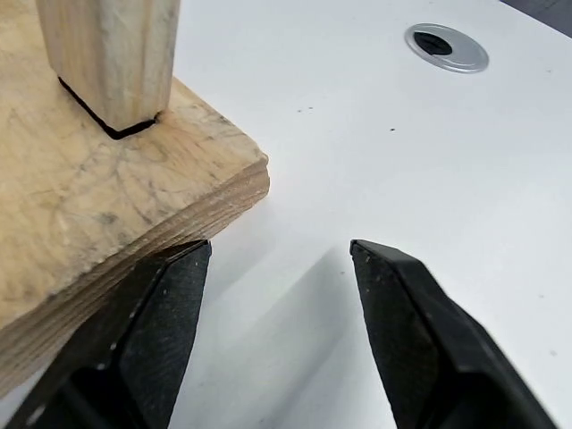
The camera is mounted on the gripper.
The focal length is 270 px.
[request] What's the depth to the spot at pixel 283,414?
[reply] about 3.5 inches
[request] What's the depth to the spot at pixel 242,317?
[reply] about 4.0 inches
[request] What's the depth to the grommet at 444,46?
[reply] about 8.6 inches
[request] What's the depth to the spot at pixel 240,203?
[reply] about 4.6 inches
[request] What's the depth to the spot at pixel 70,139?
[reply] about 3.7 inches
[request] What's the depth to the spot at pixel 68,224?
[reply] about 3.1 inches
